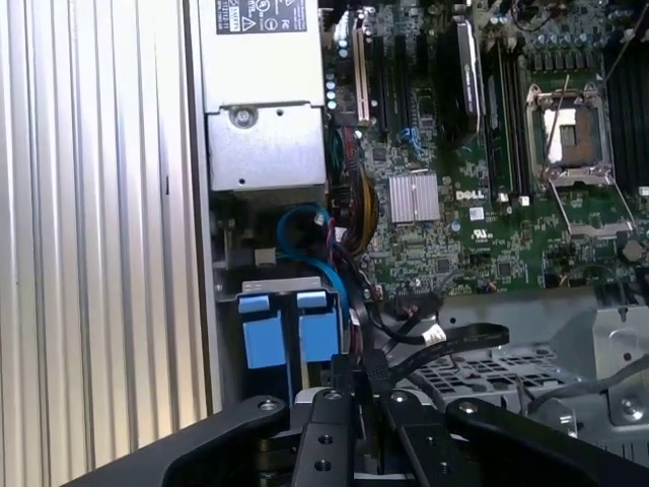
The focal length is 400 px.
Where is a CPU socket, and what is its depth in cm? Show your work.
Location: (566, 126)
Endpoints: (532, 171), (610, 151)
Apparent size = sqrt((610 - 532)^2 + (171 - 151)^2) = 81 px
Actual size ≈ 7.8 cm
Distance from the camera = focal length * actual size / apparent size = 400 * 7.8 / 81 = 38.5 cm
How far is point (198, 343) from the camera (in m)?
0.374
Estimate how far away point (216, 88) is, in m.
0.215
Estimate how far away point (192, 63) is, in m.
0.213
